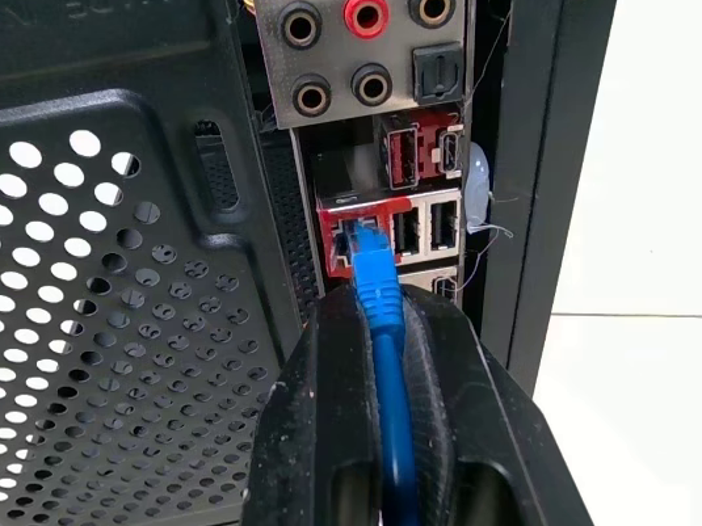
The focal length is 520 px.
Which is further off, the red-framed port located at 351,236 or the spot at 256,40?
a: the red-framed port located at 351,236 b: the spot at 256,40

a

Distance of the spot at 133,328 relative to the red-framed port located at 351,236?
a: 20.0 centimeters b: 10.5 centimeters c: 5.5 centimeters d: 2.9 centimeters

c

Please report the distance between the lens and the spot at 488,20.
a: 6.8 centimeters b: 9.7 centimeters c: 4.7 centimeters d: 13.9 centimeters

b

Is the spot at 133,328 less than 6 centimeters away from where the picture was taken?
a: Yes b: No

b

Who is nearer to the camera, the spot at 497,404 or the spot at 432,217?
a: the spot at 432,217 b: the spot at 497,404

b

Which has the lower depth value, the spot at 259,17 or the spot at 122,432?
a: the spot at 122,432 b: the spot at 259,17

b

